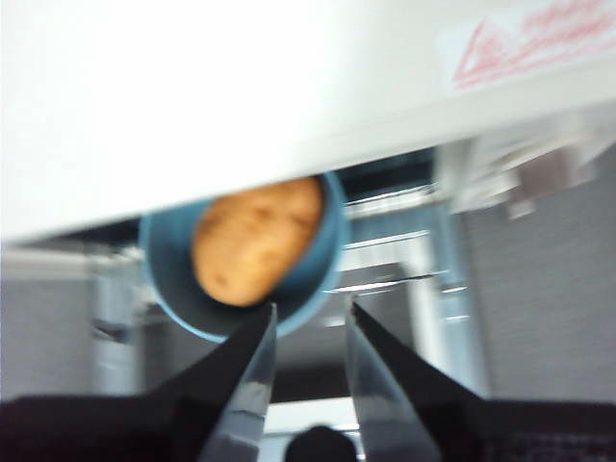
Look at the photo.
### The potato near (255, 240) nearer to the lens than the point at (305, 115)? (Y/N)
N

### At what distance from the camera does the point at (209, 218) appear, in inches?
Around 9.8 in.

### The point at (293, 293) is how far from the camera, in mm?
269 mm, roughly.

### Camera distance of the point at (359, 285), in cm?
35.3 cm or so.

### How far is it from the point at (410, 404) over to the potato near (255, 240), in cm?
I get 16.9 cm.

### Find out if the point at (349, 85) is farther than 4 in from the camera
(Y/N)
Y

